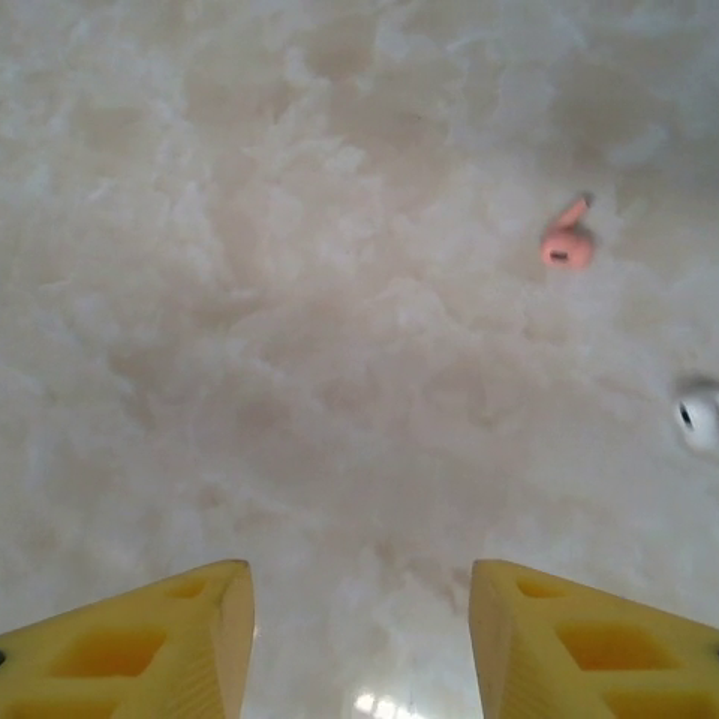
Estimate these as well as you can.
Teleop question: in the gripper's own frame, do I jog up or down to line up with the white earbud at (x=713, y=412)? down
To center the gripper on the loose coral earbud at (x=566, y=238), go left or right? right
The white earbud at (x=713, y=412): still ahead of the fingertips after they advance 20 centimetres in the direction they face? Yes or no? no
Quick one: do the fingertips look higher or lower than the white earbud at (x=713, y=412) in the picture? lower
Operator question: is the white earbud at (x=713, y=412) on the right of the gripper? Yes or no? yes
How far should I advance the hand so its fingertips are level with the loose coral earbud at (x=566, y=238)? 0.176 metres
